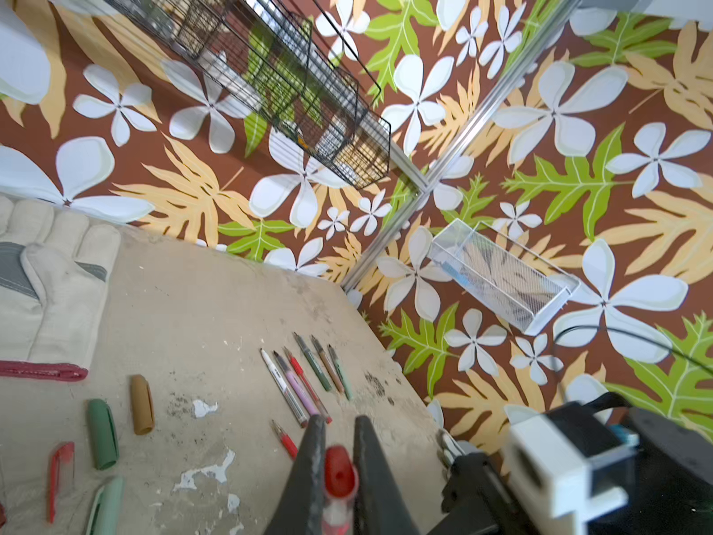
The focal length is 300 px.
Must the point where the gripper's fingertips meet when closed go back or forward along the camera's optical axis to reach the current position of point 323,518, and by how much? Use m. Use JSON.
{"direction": "back", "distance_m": 0.026}

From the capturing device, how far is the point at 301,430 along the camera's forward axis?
1.349 feet

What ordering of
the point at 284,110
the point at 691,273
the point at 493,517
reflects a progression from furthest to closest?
1. the point at 691,273
2. the point at 284,110
3. the point at 493,517

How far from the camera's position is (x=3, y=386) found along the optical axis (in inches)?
9.03

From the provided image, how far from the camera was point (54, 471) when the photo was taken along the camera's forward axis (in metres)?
0.214

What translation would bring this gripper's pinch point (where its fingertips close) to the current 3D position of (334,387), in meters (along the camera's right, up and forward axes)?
(-0.034, -0.151, 0.442)

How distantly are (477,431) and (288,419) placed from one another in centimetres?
51.7

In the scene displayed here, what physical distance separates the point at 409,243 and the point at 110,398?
789mm

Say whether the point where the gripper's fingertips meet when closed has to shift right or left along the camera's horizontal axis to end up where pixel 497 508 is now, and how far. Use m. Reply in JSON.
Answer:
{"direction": "right", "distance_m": 0.094}

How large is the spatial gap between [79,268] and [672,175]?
0.995m

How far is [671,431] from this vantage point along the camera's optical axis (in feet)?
0.708

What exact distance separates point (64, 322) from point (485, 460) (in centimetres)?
40.2

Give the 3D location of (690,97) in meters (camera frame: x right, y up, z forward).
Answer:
(0.652, 0.313, 0.627)

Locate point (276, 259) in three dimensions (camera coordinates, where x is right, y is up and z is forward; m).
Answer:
(-0.212, 0.020, 0.773)

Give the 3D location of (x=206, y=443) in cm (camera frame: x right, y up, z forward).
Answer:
(-16.0, -17.5, 31.1)

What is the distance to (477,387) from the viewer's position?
29.29 inches

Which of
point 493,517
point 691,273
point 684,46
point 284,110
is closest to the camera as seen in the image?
point 493,517

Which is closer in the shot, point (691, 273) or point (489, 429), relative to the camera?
point (691, 273)

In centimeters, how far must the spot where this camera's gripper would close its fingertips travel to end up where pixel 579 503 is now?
13.3

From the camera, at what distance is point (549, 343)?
2.232 feet

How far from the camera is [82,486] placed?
0.221 m

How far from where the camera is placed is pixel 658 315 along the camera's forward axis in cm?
59.4

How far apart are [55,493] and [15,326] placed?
0.480 feet

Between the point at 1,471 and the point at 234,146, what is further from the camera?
the point at 234,146

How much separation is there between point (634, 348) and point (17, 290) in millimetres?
929

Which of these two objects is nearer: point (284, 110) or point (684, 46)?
point (284, 110)

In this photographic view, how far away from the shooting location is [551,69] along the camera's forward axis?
0.792 meters
